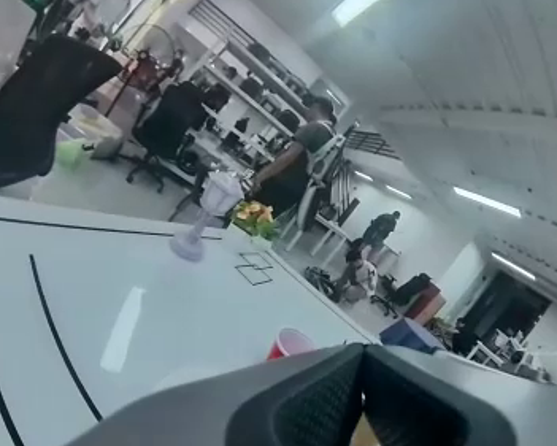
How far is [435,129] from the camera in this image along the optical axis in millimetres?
2761

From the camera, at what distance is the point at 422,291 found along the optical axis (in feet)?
12.974

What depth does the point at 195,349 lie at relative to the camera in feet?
1.042

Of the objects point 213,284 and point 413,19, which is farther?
point 413,19

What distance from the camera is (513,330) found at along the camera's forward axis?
9.560 feet

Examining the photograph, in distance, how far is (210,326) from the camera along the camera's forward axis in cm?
37.7

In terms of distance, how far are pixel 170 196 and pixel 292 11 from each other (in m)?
2.856

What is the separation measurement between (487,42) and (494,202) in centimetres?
199.8

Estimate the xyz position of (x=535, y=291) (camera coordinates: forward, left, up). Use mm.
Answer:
(2917, -5051, -1439)

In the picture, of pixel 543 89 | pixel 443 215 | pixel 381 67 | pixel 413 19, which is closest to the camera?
pixel 543 89

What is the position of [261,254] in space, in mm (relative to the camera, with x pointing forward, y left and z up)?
(762, 56, -98)

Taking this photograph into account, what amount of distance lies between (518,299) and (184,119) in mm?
6393

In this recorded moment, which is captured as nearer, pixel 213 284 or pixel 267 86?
pixel 213 284

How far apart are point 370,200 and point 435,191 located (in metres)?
1.334

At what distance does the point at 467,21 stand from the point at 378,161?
3.280 m

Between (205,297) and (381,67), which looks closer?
(205,297)

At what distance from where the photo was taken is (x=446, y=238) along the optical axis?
12.756ft

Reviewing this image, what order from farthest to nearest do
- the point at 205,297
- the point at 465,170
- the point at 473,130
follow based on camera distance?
the point at 465,170 > the point at 473,130 > the point at 205,297

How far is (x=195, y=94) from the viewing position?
269.7 cm

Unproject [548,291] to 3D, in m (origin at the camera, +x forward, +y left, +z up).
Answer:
(2.620, -5.067, -1.378)

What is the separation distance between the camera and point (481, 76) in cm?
152.0

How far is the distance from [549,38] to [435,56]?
117.3cm

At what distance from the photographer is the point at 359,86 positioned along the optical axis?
11.343 ft
